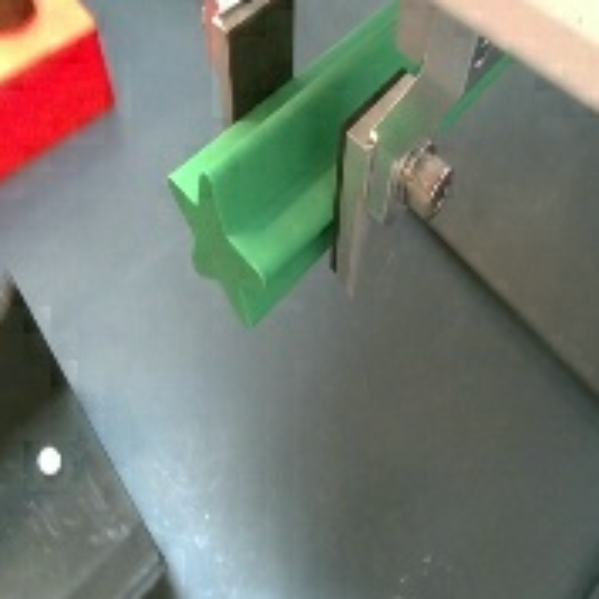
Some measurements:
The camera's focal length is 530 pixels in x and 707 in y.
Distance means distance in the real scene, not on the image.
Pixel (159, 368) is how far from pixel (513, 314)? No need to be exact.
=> 20 centimetres
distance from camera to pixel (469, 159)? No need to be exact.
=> 30 centimetres
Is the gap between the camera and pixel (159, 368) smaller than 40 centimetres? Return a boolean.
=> true
